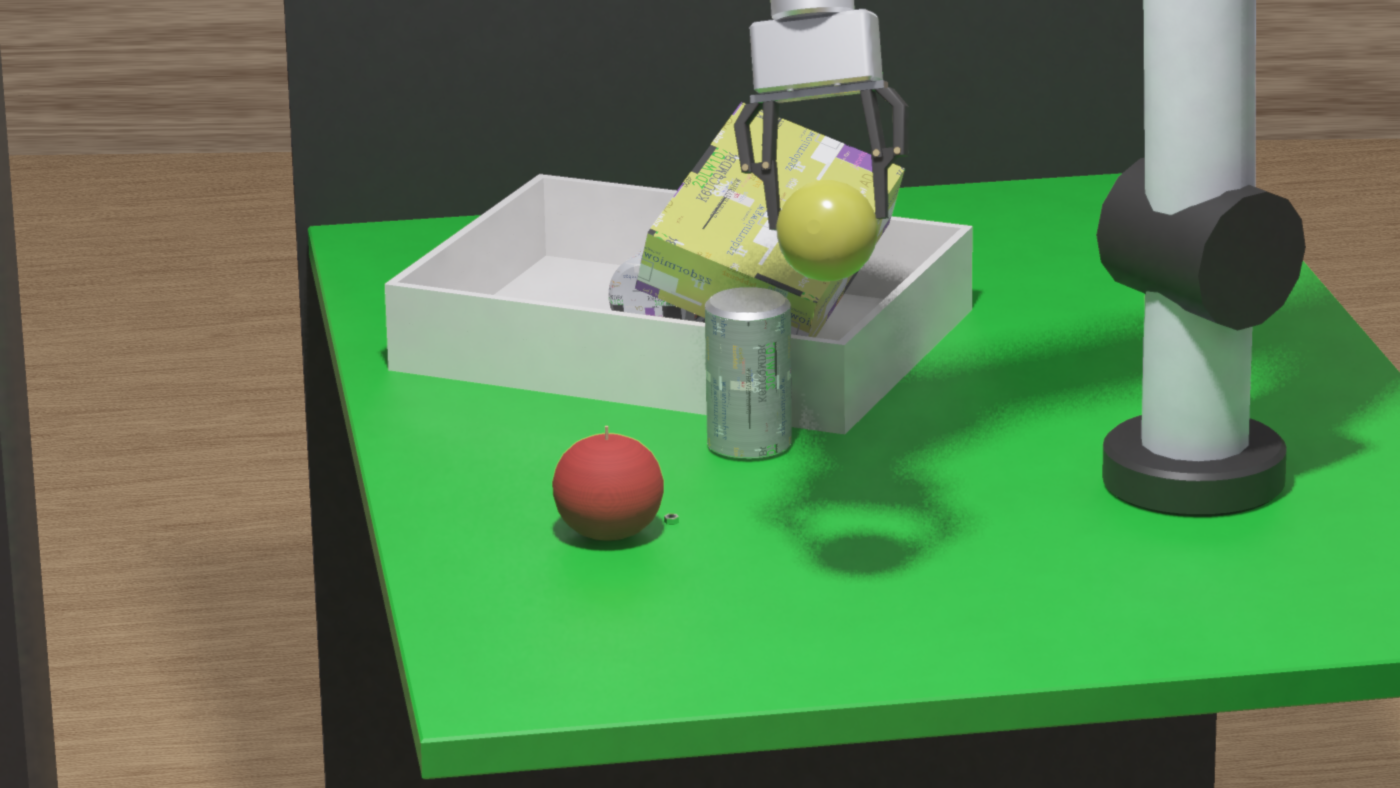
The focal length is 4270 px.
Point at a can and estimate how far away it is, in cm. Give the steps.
Location: (748, 373)
Opposite edges: (747, 287), (749, 460)
Size in the image = √((749 - 747)² + (460 - 287)²) = 173 px
True size ≈ 13.4 cm
Depth = focal length × true size / size in the image = 4270 × 13.4 / 173 = 330.7 cm
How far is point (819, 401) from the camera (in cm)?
335.4
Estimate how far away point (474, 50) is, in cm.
380.5
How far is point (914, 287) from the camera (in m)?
3.47
